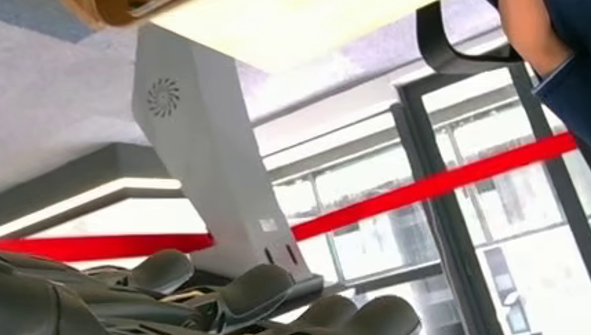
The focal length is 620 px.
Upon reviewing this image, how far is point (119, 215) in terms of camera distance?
11.567 feet

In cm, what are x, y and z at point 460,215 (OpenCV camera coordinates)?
(92.9, 26.6, 359.0)

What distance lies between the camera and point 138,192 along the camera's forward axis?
138.69 inches

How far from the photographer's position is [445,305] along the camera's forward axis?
140.29 inches

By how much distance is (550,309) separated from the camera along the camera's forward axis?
347.4cm

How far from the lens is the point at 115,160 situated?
135.70 inches

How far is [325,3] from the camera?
0.572 metres

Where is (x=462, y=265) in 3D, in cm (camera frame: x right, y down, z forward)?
(91.5, 53.4, 352.7)

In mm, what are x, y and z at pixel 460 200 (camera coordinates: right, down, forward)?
(932, 180, 3594)

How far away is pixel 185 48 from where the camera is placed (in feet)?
4.978

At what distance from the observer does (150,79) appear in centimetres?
155.6

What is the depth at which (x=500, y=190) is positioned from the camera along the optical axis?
11.668 feet
